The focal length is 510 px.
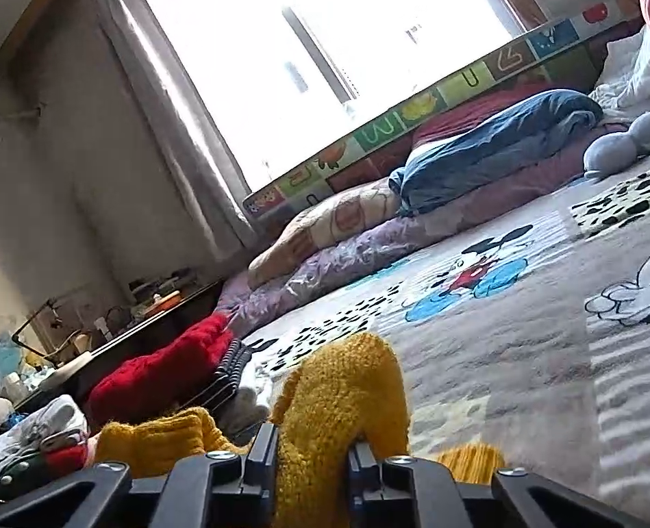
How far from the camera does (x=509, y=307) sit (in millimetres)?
493

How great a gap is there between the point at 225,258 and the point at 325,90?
759mm

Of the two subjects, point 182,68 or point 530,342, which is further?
point 182,68

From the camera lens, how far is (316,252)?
1.526 m

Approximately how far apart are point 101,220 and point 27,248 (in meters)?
0.403

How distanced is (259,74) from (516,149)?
1.181 metres

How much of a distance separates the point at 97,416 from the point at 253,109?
163.6 centimetres

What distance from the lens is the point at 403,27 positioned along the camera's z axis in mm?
1712

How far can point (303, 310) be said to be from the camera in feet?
4.400

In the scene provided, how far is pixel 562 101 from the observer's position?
111.0 cm

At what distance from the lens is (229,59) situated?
198.4 centimetres

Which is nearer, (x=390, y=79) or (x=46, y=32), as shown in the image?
(x=390, y=79)

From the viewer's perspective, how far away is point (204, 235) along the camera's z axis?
1.966 metres

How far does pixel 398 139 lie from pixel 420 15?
49.1 cm

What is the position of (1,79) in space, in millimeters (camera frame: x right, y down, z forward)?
(-1776, -1077, 2304)

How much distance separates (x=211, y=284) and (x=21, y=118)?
1510 millimetres

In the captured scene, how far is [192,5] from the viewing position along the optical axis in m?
1.974

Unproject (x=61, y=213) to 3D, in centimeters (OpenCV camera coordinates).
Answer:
(-133.6, -28.4, 236.0)

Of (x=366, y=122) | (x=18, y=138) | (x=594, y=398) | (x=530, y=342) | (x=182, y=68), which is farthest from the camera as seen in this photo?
(x=18, y=138)

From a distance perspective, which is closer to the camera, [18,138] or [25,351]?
[25,351]

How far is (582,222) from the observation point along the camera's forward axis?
65.1 centimetres

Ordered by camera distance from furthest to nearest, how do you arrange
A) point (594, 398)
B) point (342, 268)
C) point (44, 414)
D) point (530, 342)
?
point (342, 268) > point (44, 414) > point (530, 342) > point (594, 398)

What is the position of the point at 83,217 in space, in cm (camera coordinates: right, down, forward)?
(-124.1, -26.2, 243.3)
